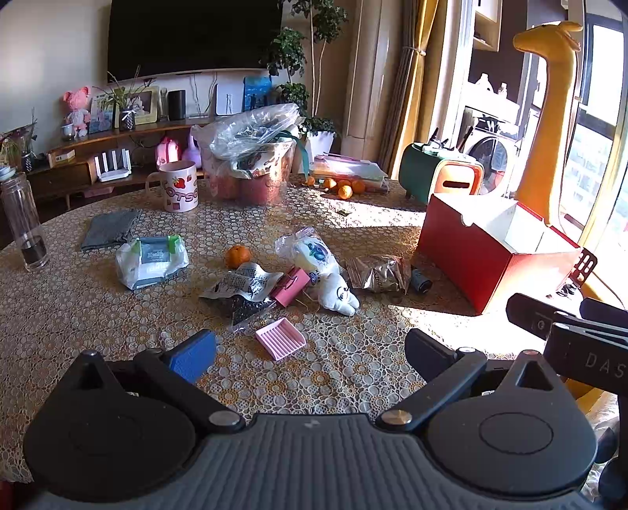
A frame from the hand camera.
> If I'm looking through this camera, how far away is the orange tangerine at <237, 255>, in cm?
41.8 centimetres.
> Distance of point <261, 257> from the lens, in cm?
46.1 centimetres.
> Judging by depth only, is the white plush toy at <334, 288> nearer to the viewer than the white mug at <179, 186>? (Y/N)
Y.
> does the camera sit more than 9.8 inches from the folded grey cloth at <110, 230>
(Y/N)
Y.
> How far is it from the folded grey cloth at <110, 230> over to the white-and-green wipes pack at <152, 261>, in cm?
20.0 centimetres.
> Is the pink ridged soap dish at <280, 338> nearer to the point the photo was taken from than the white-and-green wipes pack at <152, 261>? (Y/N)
Y.
